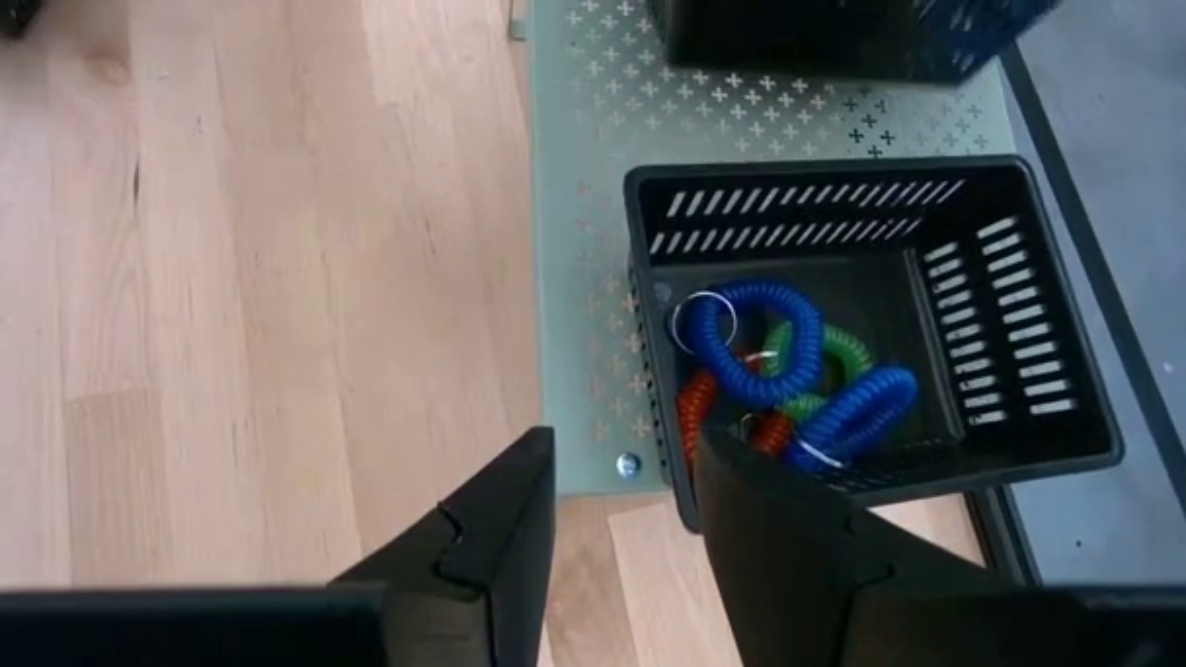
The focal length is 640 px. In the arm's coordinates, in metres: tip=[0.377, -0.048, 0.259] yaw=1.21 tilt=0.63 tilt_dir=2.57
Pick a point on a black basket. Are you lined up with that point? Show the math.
Black basket: pixel (911, 242)
Going straight down, the gripper lands at: (519, 498)
Offset right in the image ≈ 0.151 m
Offset up in the image ≈ 0.102 m
Image right, in the arm's axes = (cos(yaw), sin(yaw)) = (cos(1.21), sin(1.21)) = (0.353, 0.936)
Image up, in the arm's axes = (-sin(yaw), cos(yaw)) = (-0.936, 0.353)
Move = offset right × image right + offset up × image up = 0.151 × (0.353, 0.936) + 0.102 × (-0.936, 0.353) = (-0.042, 0.177) m
Target = tip + move = (0.377, -0.048) + (-0.042, 0.177) = (0.335, 0.129) m
Distance to move = √((-0.042)² + 0.177²) = 0.182 m
Lined up (within 0.02 m)? 0.182 ≥ 0.02, so no
